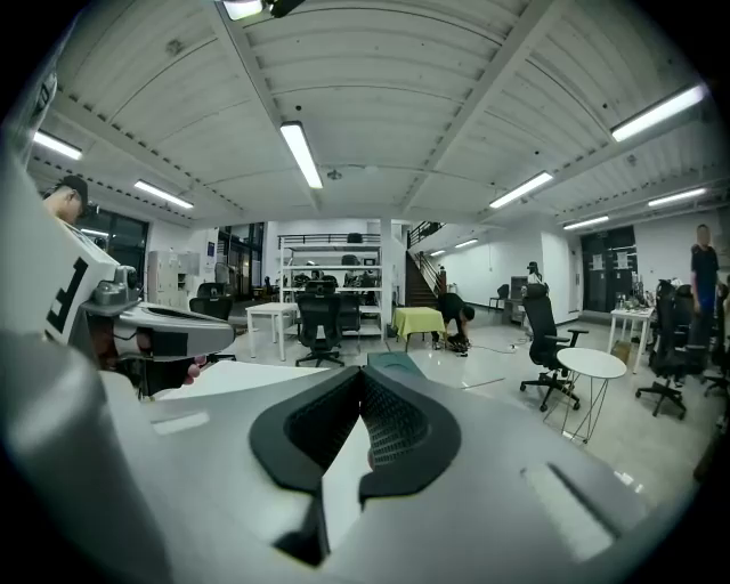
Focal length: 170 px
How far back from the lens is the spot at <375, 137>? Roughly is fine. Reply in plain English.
In camera coordinates, the spot at <375, 137> has a depth of 1.7 m.
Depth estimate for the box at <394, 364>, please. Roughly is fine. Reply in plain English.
The depth of the box at <394, 364> is 0.5 m.
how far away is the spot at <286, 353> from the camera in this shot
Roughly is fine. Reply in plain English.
The distance between the lens and the spot at <286, 353> is 2.6 m.
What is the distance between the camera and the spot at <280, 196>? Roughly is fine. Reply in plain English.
The distance between the lens and the spot at <280, 196> is 3.1 m.
